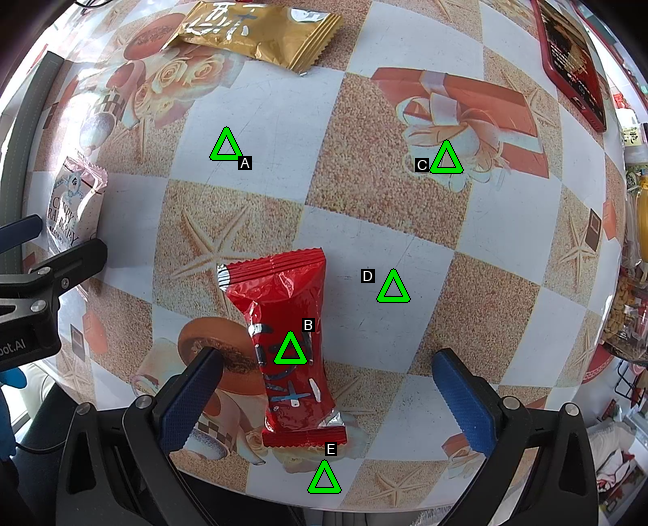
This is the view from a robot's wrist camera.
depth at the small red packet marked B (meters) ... 0.092
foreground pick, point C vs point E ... point C
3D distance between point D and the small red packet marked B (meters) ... 0.054
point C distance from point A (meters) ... 0.102
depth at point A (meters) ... 0.096
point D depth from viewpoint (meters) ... 0.111
